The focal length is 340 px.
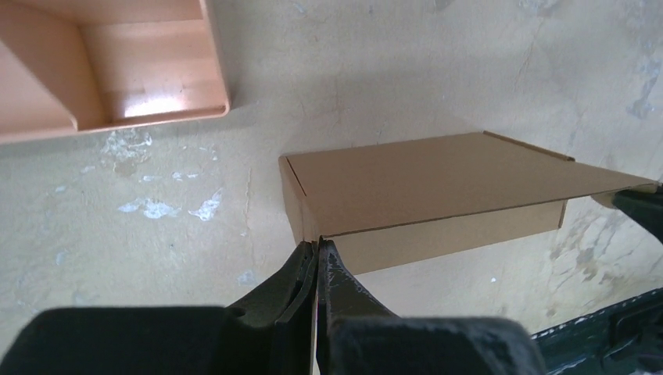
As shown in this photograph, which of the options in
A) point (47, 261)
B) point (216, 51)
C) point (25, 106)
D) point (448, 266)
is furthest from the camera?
point (448, 266)

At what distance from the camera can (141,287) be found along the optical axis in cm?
26.1

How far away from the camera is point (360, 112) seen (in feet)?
0.868

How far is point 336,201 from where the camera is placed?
0.562 feet

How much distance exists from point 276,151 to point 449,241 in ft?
0.461

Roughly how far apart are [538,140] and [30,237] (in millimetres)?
421

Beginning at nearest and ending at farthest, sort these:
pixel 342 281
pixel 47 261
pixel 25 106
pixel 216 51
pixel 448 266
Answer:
pixel 342 281, pixel 216 51, pixel 25 106, pixel 47 261, pixel 448 266

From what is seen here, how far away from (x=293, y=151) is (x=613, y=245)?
38.9 centimetres

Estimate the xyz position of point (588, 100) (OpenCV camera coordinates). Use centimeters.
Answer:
(24.0, -8.6, 31.7)

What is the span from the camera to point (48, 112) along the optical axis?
0.194m

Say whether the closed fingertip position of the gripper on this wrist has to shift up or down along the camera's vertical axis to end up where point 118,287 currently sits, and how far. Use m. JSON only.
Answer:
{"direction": "down", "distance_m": 0.050}

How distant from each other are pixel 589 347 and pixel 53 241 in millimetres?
577

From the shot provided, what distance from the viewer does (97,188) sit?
0.233 metres

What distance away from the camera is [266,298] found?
0.270ft

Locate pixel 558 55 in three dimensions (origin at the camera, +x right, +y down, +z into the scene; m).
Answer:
(0.197, -0.120, 0.295)

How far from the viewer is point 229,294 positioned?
0.282 meters

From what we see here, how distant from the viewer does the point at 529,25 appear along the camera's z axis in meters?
0.280

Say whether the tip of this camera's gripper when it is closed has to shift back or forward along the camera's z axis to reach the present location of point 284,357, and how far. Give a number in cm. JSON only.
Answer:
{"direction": "back", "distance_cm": 9.7}

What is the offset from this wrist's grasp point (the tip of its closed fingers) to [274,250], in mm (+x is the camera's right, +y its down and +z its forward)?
(-44, 25, 132)

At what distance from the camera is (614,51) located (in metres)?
0.308

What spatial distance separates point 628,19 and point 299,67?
30.6 centimetres

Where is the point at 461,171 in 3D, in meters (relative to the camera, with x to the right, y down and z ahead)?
(0.078, -0.012, 0.208)

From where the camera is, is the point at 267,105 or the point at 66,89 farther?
the point at 267,105

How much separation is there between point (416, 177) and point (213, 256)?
17.2cm

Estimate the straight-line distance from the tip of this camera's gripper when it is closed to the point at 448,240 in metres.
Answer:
0.091

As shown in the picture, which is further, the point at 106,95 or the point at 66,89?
the point at 106,95

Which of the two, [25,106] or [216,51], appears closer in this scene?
[216,51]
